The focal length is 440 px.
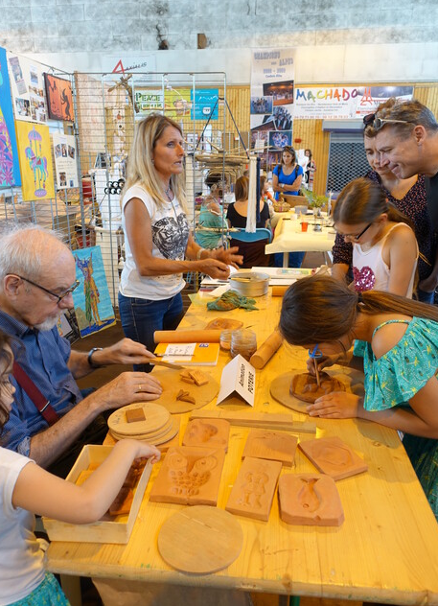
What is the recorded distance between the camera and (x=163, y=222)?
7.24 ft

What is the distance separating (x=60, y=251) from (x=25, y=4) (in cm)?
1216

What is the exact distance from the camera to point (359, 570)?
2.77 ft

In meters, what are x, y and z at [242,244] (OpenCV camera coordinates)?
(0.24, -0.59, 4.52)

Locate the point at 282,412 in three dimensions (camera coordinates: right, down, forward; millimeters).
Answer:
(197, 341, 1376)

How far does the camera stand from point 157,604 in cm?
108

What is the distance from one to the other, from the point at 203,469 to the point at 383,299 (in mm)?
794

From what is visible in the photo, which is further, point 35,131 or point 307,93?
point 307,93

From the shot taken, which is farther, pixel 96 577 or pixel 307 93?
pixel 307 93

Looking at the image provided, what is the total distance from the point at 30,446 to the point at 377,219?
5.27ft

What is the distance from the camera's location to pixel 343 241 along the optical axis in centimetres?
250

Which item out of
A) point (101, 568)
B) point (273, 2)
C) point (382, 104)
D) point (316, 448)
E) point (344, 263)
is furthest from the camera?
point (273, 2)

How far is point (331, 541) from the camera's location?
0.91 meters

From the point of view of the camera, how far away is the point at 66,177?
3.65 m

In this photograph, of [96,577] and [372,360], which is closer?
[96,577]

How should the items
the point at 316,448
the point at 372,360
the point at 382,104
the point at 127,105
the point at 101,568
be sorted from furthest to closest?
the point at 127,105 → the point at 382,104 → the point at 372,360 → the point at 316,448 → the point at 101,568

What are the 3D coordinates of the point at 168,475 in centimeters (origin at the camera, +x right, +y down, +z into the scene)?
(-12, 41, 107)

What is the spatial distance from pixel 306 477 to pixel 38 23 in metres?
12.7

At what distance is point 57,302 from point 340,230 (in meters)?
1.24

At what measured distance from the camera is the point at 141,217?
2.09 metres

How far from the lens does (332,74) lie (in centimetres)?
987

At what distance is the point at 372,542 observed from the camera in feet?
2.98

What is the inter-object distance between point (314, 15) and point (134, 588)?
37.5ft
